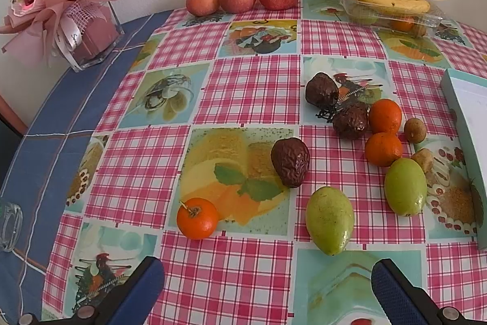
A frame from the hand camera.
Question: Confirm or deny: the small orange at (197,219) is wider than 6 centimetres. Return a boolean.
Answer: False

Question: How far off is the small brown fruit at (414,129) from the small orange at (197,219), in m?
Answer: Around 0.221 metres

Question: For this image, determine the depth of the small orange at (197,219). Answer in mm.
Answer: Around 191 millimetres

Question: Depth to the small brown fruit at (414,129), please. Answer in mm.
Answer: Around 215 millimetres

